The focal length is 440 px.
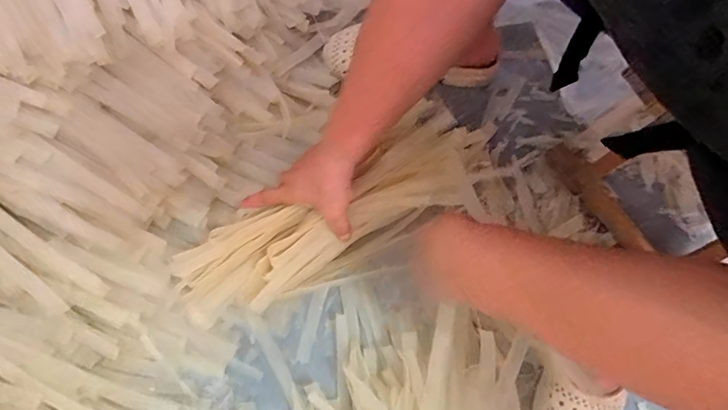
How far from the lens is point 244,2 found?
23.36 inches

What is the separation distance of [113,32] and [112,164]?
0.160 meters

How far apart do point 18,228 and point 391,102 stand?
1.520 ft

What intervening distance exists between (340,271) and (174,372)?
23.3cm

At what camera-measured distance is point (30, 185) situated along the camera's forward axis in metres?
0.511

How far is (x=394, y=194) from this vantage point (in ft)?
1.702

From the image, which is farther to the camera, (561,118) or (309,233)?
(561,118)

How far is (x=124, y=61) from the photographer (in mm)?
548

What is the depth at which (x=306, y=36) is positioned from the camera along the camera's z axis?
25.15 inches

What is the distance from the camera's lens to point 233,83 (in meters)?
0.584

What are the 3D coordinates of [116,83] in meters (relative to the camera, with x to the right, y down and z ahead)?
(-0.307, -0.150, 0.547)

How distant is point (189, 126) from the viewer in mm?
567

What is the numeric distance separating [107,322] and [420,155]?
426 millimetres

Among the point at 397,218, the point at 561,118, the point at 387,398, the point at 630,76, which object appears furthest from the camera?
the point at 561,118

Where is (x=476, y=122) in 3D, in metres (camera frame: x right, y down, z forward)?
(0.158, -0.116, 0.627)

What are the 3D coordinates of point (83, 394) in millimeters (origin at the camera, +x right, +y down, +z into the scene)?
(-321, 217, 500)

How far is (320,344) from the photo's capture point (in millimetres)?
548

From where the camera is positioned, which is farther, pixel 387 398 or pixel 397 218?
pixel 397 218

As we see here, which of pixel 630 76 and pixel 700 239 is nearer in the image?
pixel 630 76

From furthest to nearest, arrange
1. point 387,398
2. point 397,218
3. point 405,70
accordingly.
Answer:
point 397,218 → point 387,398 → point 405,70

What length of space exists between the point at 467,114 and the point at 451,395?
372 mm

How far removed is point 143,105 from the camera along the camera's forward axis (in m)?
0.557

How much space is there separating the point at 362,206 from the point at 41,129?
15.27 inches
